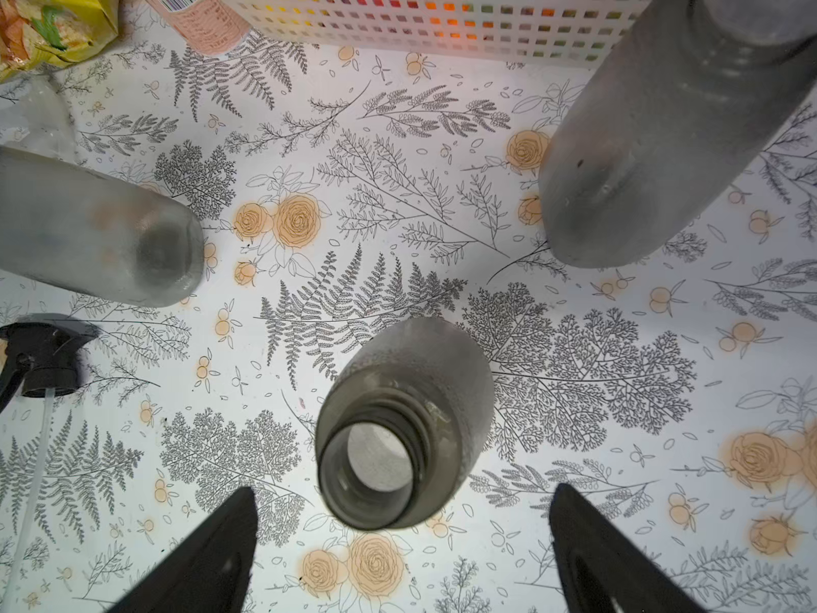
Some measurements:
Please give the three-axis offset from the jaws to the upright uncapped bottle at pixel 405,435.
The upright uncapped bottle at pixel 405,435 is 0.1 centimeters to the right, 2.4 centimeters up and 0.1 centimeters forward.
